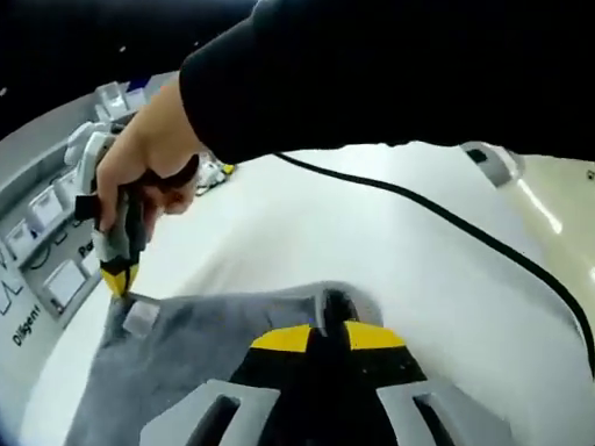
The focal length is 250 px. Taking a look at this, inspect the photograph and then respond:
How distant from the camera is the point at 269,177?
537mm

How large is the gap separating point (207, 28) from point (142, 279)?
417.7 centimetres

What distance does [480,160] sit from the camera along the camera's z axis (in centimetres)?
54.5

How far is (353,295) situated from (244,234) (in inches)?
8.57

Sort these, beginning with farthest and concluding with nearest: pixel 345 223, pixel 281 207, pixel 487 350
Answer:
pixel 281 207, pixel 345 223, pixel 487 350

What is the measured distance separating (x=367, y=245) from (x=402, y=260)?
0.120 ft

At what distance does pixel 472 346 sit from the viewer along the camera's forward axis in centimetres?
8.3

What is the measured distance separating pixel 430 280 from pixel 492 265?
0.040m

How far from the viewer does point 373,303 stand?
0.141 meters

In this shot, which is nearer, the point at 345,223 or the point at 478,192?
the point at 478,192

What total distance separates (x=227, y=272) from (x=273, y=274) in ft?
0.252

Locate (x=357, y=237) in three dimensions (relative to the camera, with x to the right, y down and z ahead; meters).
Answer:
(0.050, 0.012, 0.203)

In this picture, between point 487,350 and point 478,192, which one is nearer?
point 487,350

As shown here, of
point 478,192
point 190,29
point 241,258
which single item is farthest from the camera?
point 190,29

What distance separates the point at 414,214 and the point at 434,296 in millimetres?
86

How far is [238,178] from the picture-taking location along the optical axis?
0.731m

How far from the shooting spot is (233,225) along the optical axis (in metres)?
0.393

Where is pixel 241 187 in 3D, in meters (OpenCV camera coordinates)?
(-0.142, -0.087, 0.602)

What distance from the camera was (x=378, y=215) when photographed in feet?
0.698

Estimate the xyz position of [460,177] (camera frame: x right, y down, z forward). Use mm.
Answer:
(150, -42, 189)

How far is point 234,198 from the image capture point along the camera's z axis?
54.5cm

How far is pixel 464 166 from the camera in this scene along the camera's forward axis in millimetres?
199

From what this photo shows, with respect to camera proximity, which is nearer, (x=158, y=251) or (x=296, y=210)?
(x=296, y=210)
